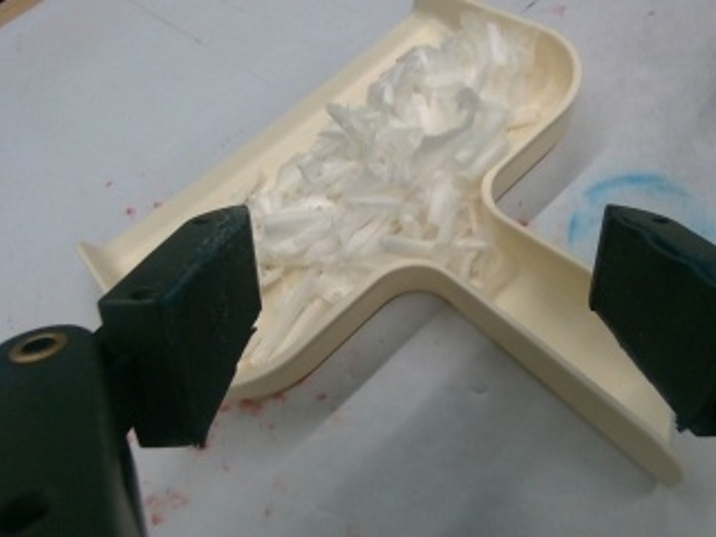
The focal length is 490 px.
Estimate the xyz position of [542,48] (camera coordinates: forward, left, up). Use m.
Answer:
(0.169, -0.067, 0.080)

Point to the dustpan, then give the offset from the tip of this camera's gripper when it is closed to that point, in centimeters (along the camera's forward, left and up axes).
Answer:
(551, 325), offset (2.8, -4.1, -2.1)

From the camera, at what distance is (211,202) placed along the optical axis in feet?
0.65

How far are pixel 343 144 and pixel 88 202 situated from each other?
123mm

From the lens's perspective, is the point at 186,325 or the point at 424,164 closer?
the point at 186,325

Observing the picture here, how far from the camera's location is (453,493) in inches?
4.72

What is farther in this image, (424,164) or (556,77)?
(556,77)

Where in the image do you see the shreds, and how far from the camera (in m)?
(397, 191), 0.146 m

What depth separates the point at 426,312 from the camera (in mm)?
148

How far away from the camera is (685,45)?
17.5cm

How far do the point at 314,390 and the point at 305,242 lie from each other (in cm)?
4.6

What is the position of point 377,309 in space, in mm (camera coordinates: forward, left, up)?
(149, -6, -13)

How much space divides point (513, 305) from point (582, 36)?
127mm

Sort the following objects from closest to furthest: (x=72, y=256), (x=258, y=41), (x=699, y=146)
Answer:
(x=699, y=146) → (x=72, y=256) → (x=258, y=41)

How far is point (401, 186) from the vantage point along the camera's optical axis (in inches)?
5.68

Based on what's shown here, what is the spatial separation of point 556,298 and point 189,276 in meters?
0.10

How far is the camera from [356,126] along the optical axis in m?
0.16

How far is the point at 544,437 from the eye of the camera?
120 mm

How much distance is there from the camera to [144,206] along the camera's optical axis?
0.21m
